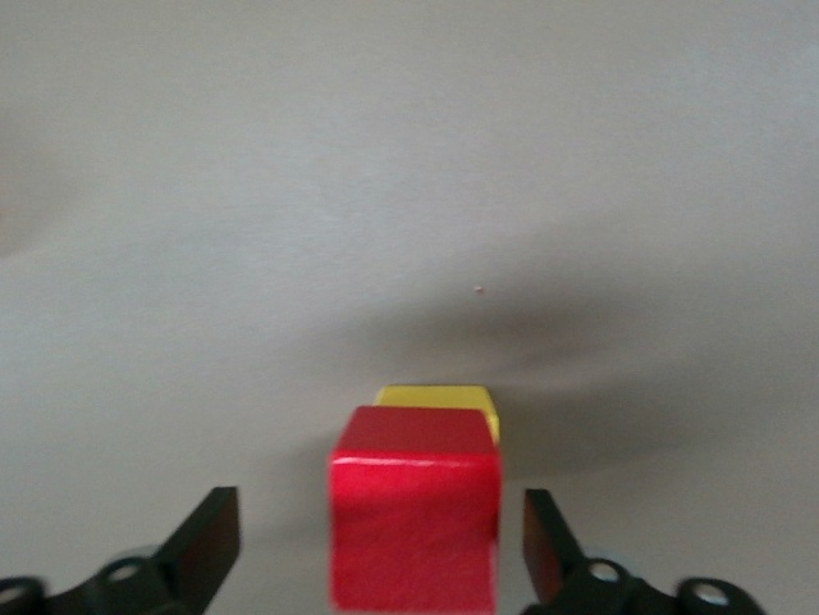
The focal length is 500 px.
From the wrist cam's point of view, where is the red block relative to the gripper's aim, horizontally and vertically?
right by 0.4 in, up by 0.7 in

